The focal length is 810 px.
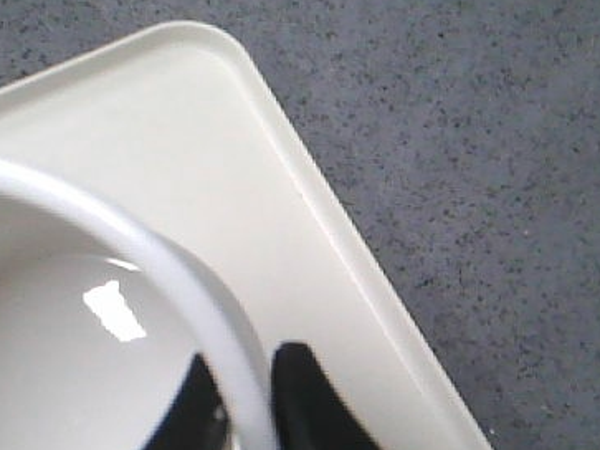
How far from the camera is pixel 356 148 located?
381 mm

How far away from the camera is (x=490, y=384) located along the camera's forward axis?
0.348m

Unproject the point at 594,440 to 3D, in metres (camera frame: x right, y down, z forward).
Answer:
(0.118, 0.087, 0.345)

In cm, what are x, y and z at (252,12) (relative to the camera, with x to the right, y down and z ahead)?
(-2.4, -10.6, 40.2)

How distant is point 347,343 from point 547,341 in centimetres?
8.6

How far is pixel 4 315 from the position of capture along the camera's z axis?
0.182 m

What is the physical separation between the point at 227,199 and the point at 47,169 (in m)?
0.083

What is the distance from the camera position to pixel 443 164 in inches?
15.07

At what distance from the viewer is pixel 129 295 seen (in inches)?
7.27

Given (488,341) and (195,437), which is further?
(488,341)

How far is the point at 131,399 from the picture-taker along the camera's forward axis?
18.2 centimetres

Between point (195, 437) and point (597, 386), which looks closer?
point (195, 437)

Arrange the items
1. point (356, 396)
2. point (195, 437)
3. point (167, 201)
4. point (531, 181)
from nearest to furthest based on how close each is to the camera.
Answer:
point (195, 437)
point (356, 396)
point (167, 201)
point (531, 181)

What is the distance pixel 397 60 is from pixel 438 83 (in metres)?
0.023

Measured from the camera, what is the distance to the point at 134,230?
10.2cm

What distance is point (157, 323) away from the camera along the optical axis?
18.4 cm

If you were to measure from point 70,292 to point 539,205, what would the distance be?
255mm

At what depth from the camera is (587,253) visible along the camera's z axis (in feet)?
1.227

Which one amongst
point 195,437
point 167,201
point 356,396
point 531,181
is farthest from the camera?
point 531,181

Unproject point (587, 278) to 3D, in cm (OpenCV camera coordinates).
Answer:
(12.5, 2.3, 37.0)

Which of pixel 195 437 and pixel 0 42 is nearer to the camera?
pixel 195 437

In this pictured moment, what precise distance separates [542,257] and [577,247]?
1.7 centimetres

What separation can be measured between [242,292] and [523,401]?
0.406 ft
